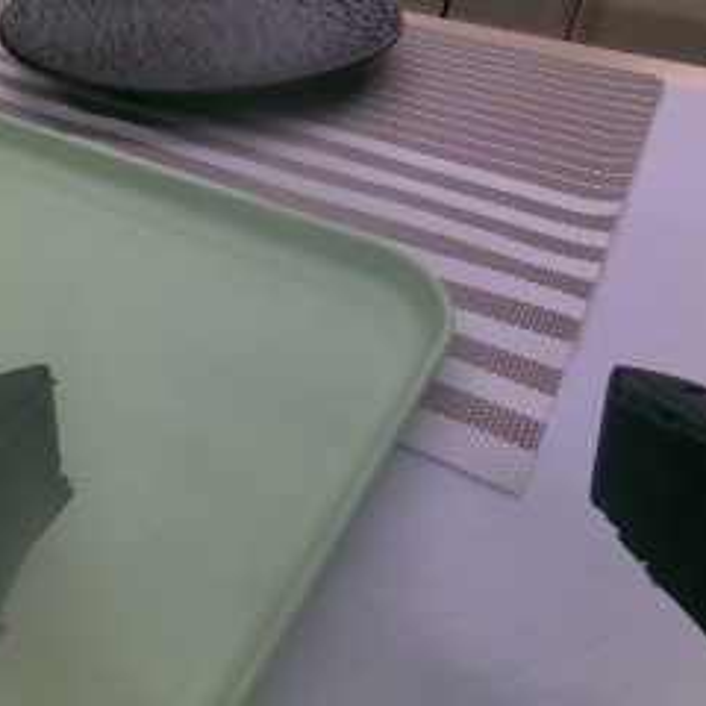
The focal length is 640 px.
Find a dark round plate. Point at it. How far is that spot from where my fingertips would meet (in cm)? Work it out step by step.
Where the fingertips would meet: pixel (317, 389), depth ≈ 11.2 cm
Dark round plate: pixel (177, 48), depth ≈ 33.1 cm
Ahead = object depth − fingertip depth = 33.1 − 11.2 = 21.9 cm
Right of the fingertips ≈ -5.5 cm
Down from the fingertips ≈ -16.4 cm
Total distance = √(ahead² + right² + down²) = √(21.9² + (-5.5)² + (-16.4)²) = 27.9 cm
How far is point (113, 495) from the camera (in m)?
0.15
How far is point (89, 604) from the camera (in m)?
0.13
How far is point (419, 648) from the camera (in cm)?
13.1
